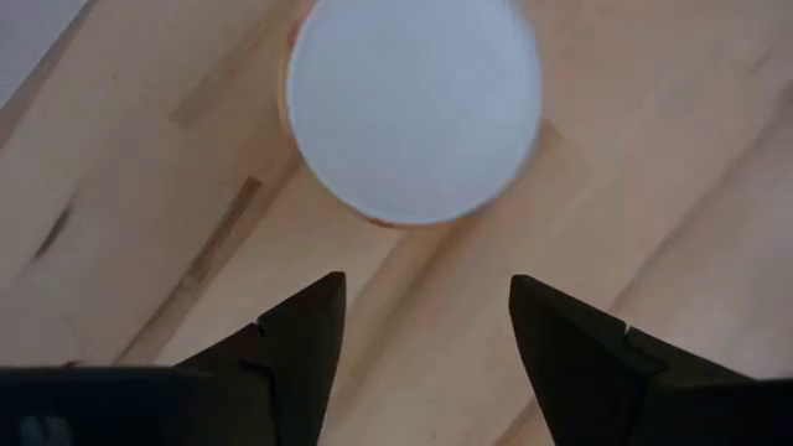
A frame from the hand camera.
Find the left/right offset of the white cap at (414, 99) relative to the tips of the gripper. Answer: That's 0.8 centimetres to the left.
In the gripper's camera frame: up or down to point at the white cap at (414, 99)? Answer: Shift up.
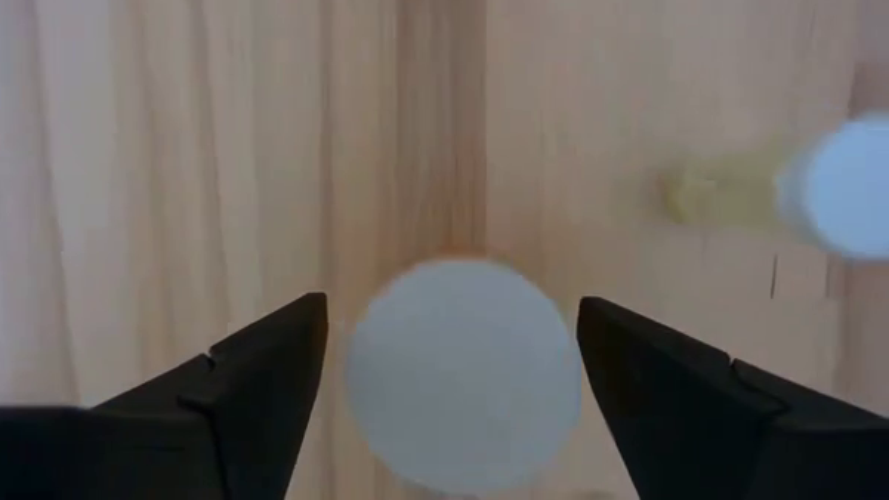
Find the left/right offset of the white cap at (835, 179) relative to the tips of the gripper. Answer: That's 6.2 centimetres to the right.
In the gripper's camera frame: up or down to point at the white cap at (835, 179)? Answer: Shift up.
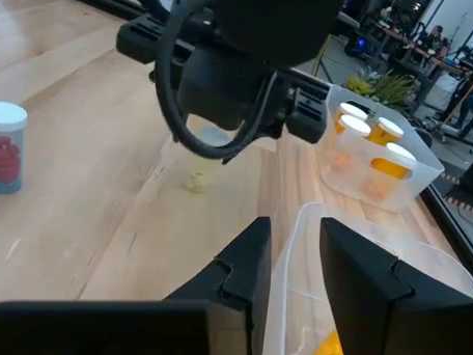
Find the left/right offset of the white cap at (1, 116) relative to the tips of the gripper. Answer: That's 18.0 centimetres to the left.
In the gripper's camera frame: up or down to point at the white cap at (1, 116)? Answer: Shift up.
